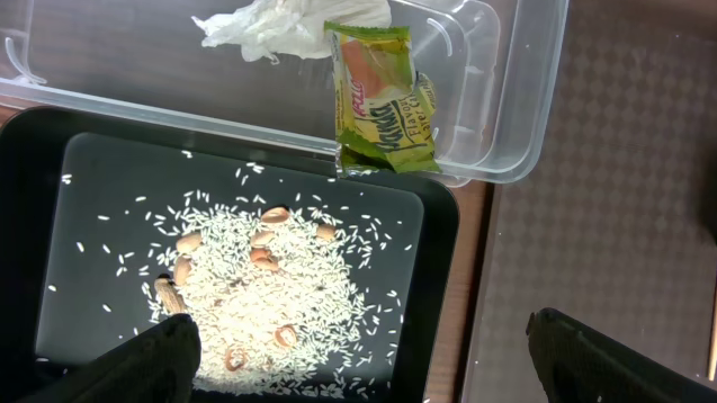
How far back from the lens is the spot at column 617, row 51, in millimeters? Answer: About 300 mm.
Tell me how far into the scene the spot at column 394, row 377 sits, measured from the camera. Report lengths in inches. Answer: 11 in.
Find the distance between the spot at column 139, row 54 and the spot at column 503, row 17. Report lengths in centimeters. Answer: Just about 26 cm.
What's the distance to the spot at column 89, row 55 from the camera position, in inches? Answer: About 9 in from the camera.
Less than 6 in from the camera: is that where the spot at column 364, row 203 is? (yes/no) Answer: no
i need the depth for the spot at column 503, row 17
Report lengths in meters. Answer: Roughly 0.28 m.
